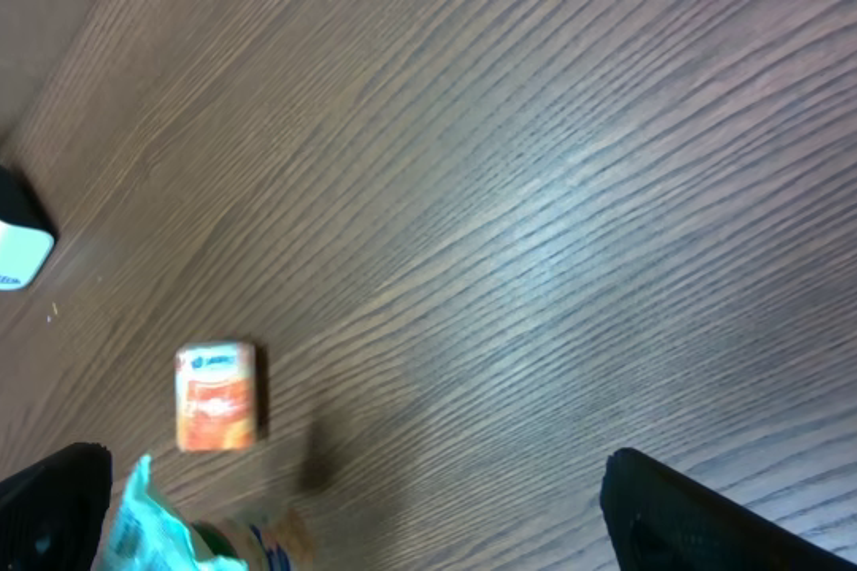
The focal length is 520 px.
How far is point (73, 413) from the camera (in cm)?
51.2
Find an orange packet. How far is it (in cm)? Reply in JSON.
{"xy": [216, 364], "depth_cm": 38.0}
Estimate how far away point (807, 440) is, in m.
0.236
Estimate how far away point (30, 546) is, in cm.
7.5
